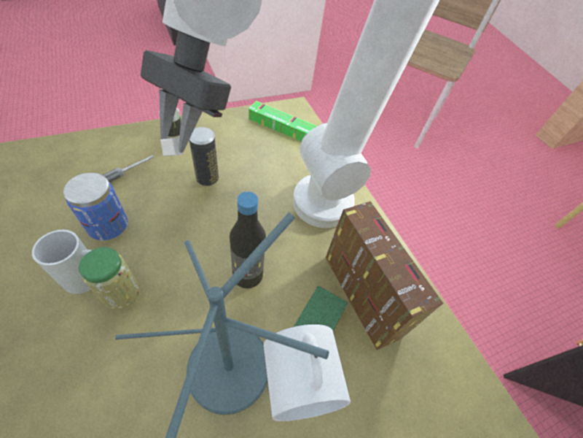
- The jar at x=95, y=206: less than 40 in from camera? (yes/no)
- yes
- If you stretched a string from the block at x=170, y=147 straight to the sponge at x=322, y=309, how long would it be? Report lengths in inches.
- about 14.7 in
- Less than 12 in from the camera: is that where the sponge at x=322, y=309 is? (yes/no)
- no
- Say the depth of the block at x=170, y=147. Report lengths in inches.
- about 19.5 in
